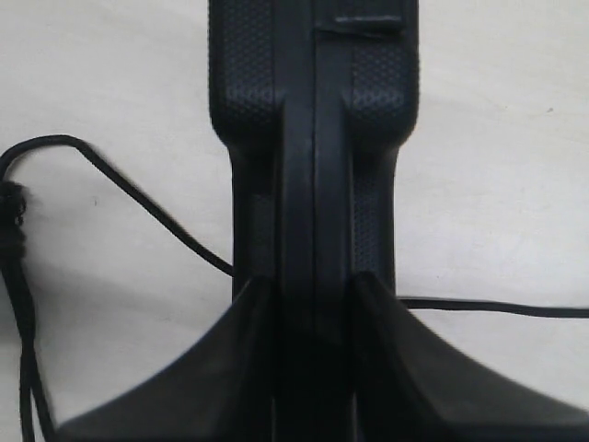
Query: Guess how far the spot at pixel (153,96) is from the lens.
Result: approx. 32.2 cm
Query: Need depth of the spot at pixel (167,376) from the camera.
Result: approx. 7.1 cm
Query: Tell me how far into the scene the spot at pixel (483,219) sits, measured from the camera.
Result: approx. 32.5 cm
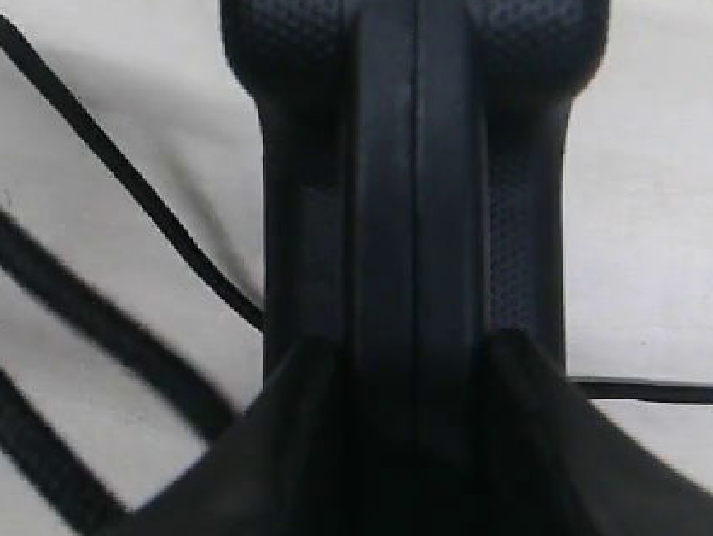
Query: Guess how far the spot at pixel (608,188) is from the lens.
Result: approx. 32.1 cm
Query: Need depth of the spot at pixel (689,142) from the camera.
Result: approx. 31.9 cm
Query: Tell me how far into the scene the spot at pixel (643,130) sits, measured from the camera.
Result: approx. 31.9 cm
